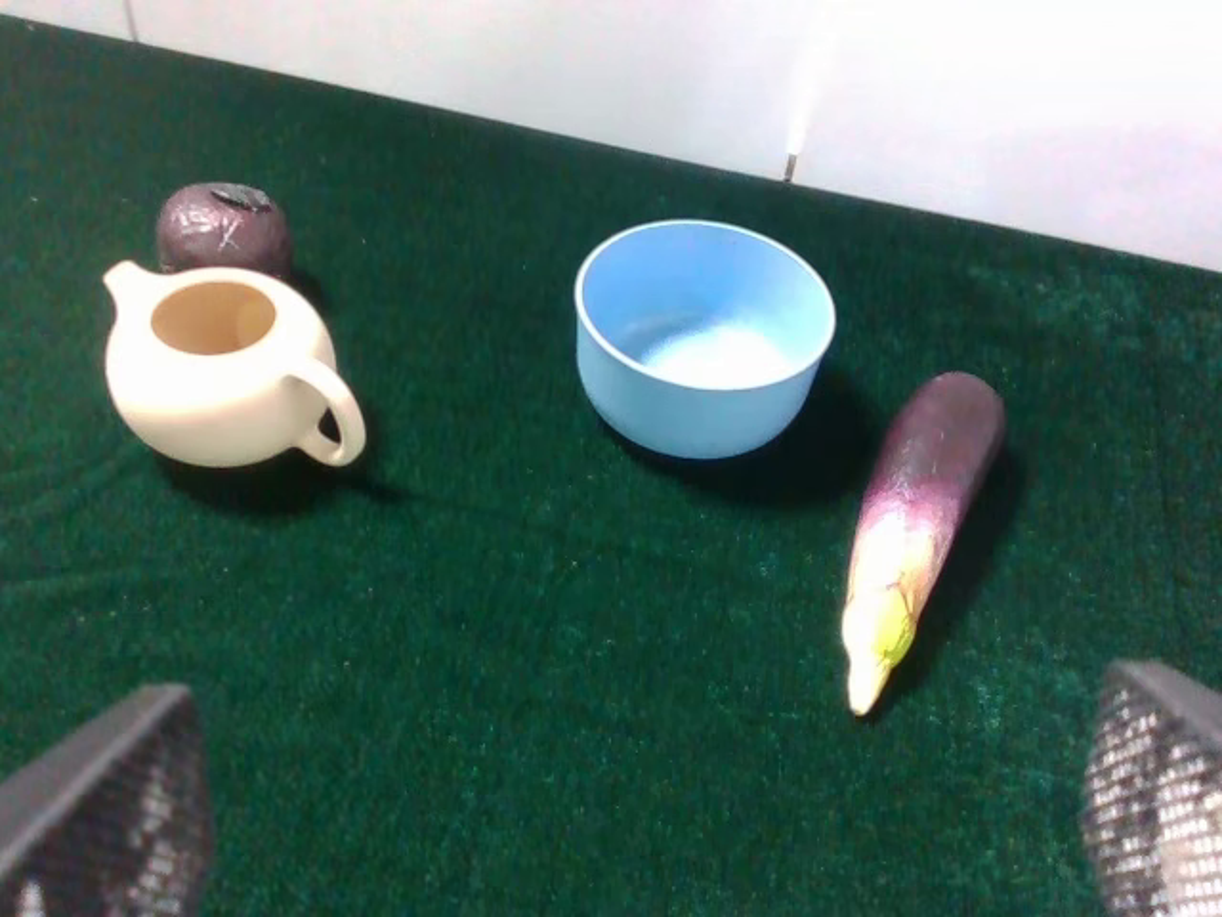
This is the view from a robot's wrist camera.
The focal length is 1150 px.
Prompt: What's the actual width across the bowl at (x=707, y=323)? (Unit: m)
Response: 0.109 m

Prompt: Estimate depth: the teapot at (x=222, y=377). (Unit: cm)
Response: 44.5 cm

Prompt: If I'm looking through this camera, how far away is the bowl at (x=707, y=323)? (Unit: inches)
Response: 22.3 in

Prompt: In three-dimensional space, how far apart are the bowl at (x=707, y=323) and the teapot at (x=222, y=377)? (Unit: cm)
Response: 23.5 cm

